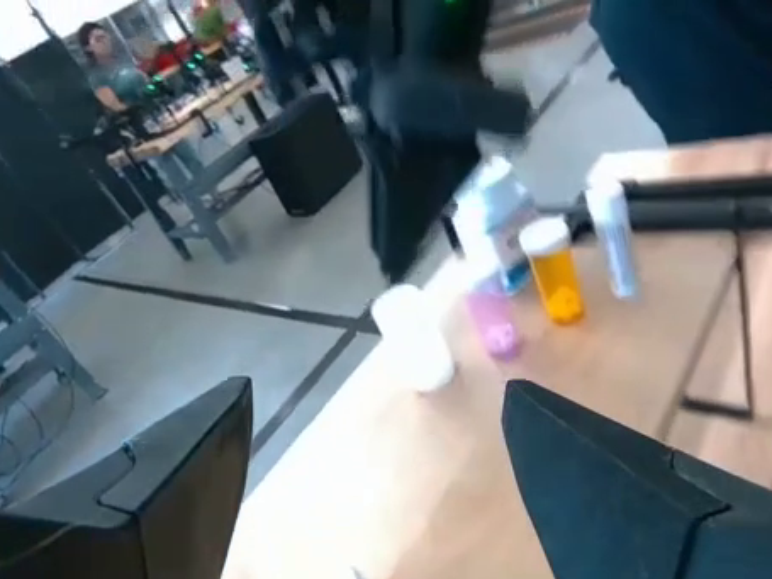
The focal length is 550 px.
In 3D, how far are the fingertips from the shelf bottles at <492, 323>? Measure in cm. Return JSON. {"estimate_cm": 26.3}
